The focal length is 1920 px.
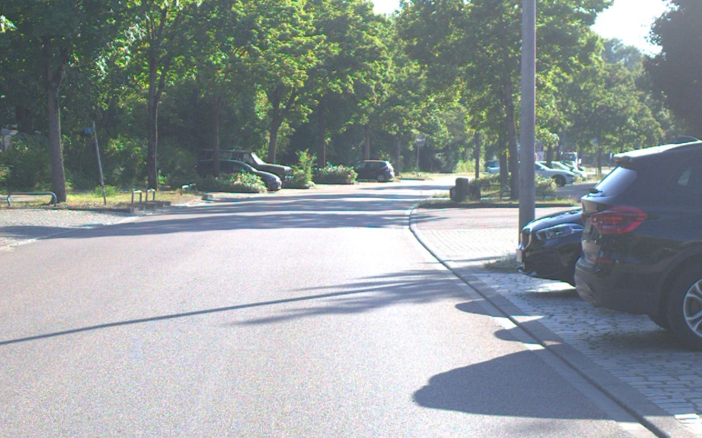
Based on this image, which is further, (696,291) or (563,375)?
(696,291)

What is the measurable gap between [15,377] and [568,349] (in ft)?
15.2

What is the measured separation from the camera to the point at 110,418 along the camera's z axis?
11.2 m

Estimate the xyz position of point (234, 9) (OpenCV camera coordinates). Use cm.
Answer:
(-430, -770, 7077)

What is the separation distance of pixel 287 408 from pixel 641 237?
4.40m

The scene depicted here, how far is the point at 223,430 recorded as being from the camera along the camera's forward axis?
1074 cm

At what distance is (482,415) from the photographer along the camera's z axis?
11.5 meters

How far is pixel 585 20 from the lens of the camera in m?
75.5

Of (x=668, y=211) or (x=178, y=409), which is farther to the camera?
(x=668, y=211)

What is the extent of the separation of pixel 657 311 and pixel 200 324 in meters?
4.34

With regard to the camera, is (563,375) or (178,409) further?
(563,375)

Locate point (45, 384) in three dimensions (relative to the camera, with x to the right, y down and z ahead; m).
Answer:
(-2.04, 1.10, 12.79)

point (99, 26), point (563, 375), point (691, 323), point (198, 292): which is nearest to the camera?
point (563, 375)

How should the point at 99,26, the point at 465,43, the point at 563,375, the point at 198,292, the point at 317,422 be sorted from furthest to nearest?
1. the point at 465,43
2. the point at 99,26
3. the point at 198,292
4. the point at 563,375
5. the point at 317,422

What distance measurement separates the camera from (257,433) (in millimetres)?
10721

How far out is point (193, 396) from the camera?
40.0 feet

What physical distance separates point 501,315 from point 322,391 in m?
6.26

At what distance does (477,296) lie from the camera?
20717 mm

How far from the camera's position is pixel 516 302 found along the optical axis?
1988cm

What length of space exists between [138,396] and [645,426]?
3221mm

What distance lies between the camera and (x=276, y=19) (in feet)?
232

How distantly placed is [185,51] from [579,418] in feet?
204

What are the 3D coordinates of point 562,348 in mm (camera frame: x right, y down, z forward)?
(1708, 1045, 15608)
